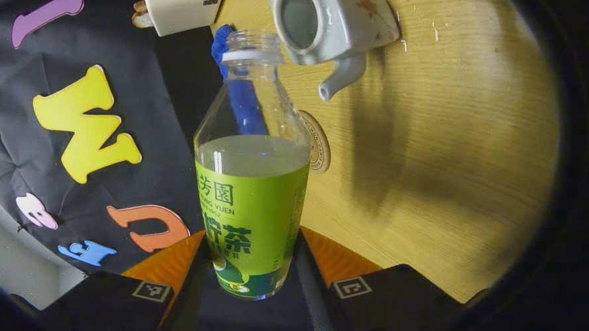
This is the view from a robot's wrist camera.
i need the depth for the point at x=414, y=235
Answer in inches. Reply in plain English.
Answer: The camera sees the point at x=414, y=235 at a depth of 7.4 inches.
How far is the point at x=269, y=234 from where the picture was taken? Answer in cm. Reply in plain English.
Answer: The camera is separated from the point at x=269, y=234 by 9.8 centimetres.
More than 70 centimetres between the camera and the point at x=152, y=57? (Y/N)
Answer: N
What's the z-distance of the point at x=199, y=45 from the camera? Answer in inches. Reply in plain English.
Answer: Relative to the camera, the point at x=199, y=45 sits at a depth of 17.4 inches.
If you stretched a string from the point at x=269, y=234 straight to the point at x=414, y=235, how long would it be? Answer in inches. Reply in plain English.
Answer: The Euclidean distance from the point at x=269, y=234 to the point at x=414, y=235 measures 6.8 inches.
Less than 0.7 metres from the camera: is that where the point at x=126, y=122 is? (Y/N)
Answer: Y
